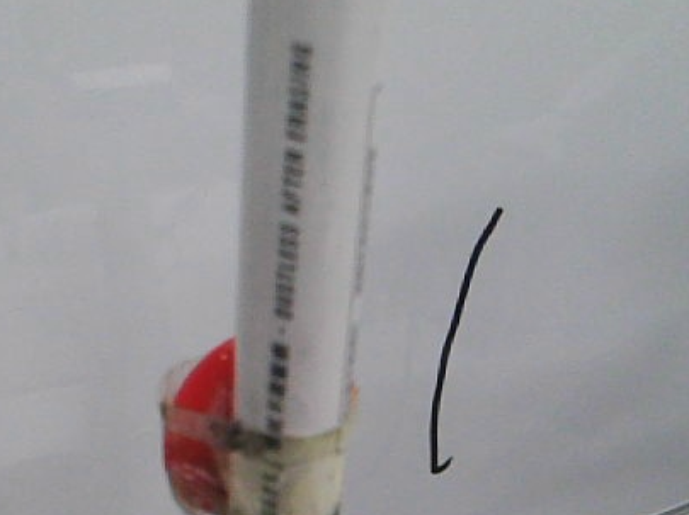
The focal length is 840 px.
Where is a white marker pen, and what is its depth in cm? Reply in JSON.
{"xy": [312, 51], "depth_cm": 8.0}
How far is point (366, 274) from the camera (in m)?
0.266
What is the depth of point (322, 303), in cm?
9.1
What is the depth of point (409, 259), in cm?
27.1
